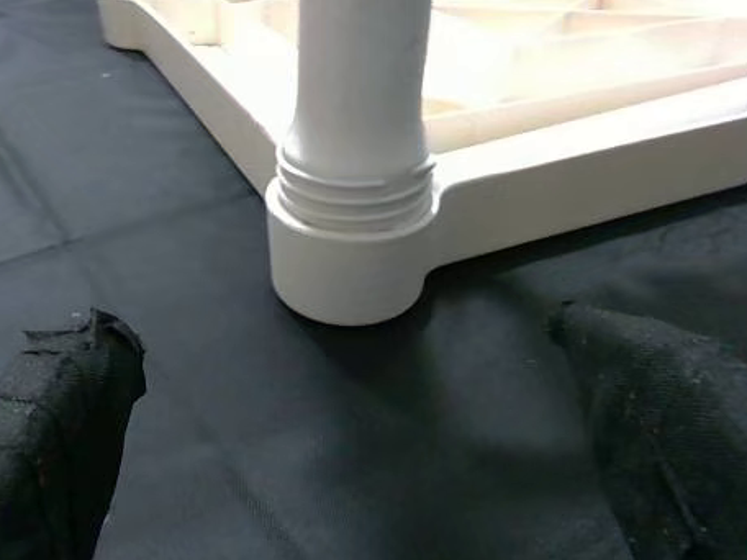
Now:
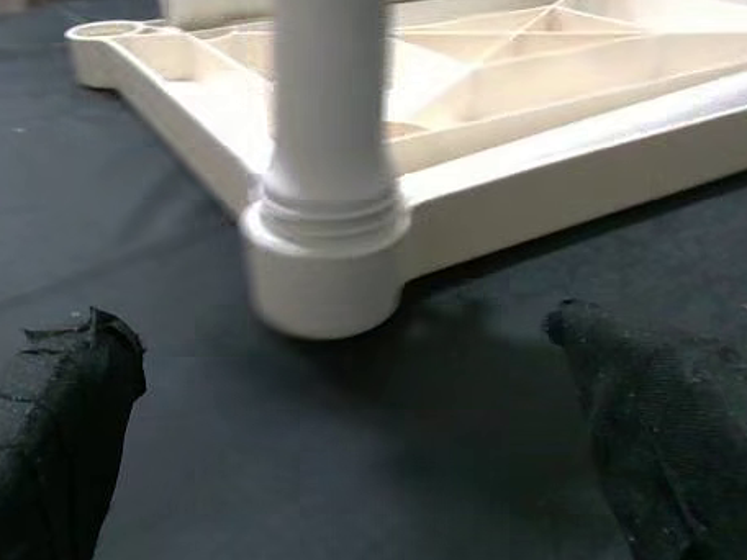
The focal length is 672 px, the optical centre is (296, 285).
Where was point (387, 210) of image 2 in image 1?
moved
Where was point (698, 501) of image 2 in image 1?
on the gripper
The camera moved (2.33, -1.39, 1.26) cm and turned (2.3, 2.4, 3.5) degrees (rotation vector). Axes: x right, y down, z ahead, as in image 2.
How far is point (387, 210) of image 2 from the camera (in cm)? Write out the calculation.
Same point in image 1: it moved, so can't triangulate
Estimated depth ~ 19.1 cm
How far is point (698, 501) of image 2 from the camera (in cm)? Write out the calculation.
Same point in image 1: it moves with the camera, so can't triangulate
Estimated depth ~ 6.9 cm
